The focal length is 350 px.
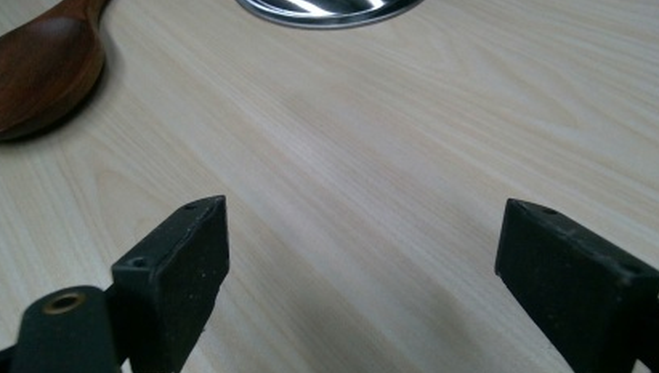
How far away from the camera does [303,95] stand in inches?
7.07

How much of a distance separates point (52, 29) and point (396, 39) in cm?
20.2

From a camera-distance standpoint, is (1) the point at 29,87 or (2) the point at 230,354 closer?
(2) the point at 230,354

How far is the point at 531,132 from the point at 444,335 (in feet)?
0.336

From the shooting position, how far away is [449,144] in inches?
6.23

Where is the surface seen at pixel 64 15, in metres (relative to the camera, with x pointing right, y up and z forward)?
(-0.160, 0.104, 0.210)

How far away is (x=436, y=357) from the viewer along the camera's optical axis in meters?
0.113

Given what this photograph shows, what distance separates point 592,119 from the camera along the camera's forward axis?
0.532 feet

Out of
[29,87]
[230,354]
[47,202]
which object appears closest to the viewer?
[230,354]

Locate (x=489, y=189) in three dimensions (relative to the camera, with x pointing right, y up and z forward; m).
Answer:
(0.067, -0.001, 0.145)

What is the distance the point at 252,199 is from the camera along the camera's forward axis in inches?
5.85

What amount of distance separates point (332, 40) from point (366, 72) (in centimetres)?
3.3

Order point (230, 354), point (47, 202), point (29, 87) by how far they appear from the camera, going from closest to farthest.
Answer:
point (230, 354) < point (47, 202) < point (29, 87)

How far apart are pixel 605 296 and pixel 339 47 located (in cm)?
17.5

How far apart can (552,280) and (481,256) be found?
0.187 feet

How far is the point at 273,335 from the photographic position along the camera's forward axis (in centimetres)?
11.9

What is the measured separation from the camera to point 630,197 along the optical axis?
0.140 metres

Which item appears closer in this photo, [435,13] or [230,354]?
[230,354]

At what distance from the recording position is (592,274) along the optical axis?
0.064 metres

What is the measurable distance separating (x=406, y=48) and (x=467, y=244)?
0.117 metres

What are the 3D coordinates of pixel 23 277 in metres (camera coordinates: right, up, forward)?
(-0.121, -0.036, 0.136)

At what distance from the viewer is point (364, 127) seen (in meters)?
0.166

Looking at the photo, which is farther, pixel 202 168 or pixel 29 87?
pixel 29 87
